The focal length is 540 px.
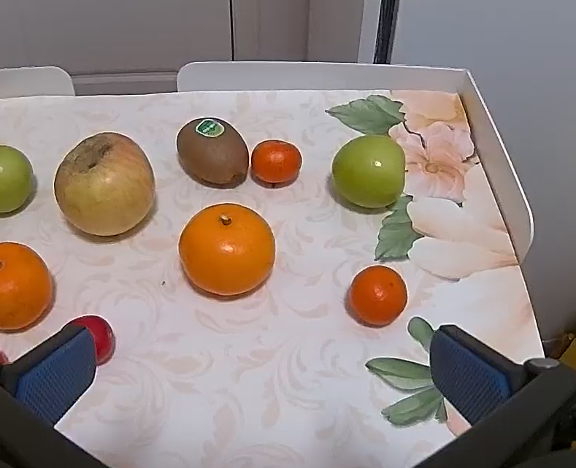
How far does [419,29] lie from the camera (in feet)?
1.742

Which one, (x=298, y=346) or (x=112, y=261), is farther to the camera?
(x=112, y=261)

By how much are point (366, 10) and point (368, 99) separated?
10.3 centimetres

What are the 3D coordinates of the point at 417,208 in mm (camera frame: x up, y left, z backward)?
(19, -101, -416)

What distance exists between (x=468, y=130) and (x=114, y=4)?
3.745ft

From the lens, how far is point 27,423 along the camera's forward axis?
0.070 metres

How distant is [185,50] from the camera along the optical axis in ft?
4.627

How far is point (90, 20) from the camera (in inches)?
51.89

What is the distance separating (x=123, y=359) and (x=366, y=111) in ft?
1.008

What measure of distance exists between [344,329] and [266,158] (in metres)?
0.145

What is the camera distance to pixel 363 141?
1.291 feet

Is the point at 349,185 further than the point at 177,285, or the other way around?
the point at 349,185

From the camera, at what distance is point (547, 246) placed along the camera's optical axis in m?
0.843

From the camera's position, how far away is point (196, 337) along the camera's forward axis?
1.105ft

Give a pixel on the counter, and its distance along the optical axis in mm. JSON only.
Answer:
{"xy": [221, 395], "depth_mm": 312}

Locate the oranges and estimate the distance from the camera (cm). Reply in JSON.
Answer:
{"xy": [225, 248], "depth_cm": 33.1}

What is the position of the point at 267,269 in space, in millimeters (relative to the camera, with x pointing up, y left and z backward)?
(-22, 13, -344)

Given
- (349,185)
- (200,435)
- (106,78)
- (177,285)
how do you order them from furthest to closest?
(106,78) > (349,185) > (177,285) > (200,435)

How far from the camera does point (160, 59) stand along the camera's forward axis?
1.434m
